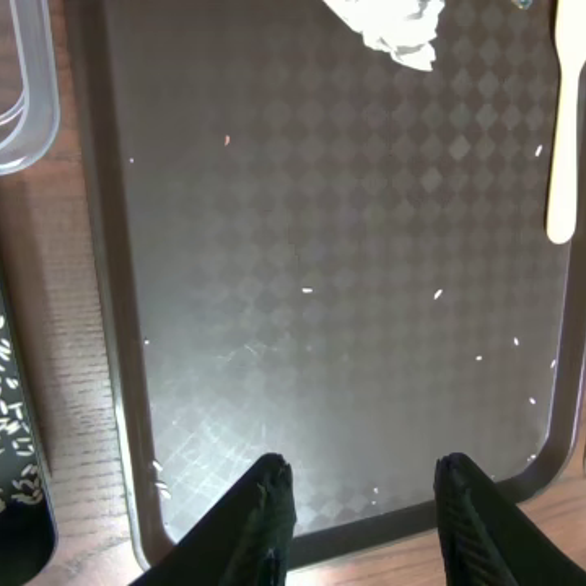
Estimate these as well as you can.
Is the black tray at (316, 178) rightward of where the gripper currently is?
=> No.
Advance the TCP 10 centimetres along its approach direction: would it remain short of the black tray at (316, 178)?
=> Yes.
